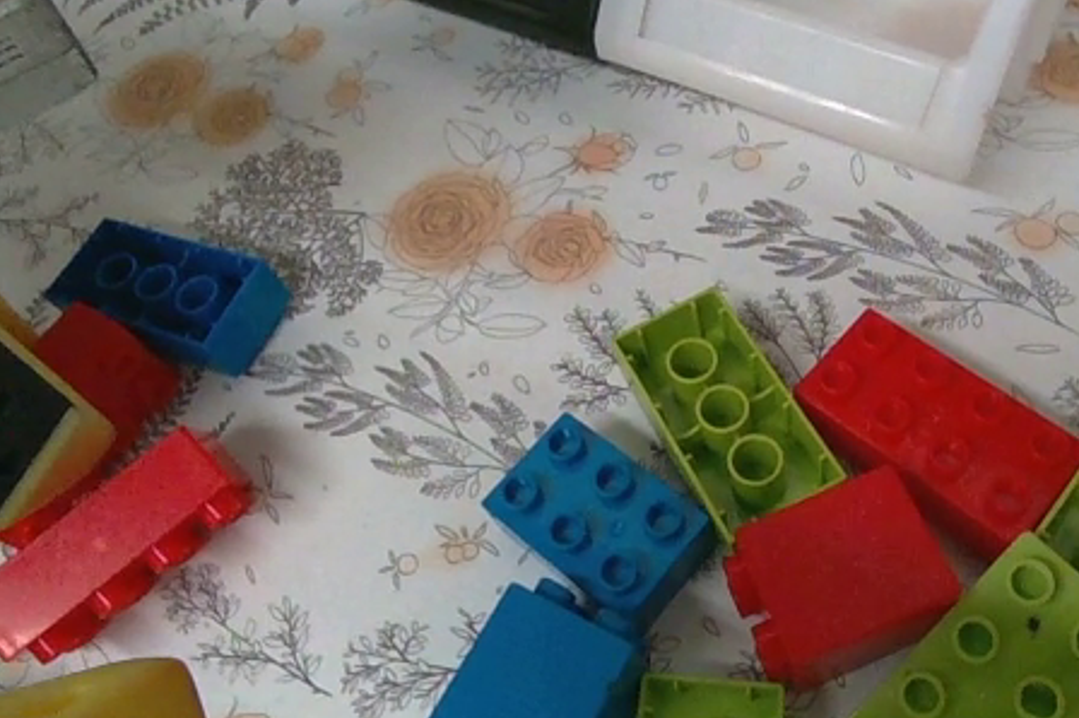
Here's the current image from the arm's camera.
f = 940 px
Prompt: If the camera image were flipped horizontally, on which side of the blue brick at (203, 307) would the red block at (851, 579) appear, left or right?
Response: left

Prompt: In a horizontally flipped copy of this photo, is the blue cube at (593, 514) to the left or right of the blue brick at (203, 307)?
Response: left

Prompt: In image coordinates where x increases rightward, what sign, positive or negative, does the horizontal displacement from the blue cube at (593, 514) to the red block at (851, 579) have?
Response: positive

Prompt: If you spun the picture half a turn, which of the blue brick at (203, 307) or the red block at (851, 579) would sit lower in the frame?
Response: the blue brick

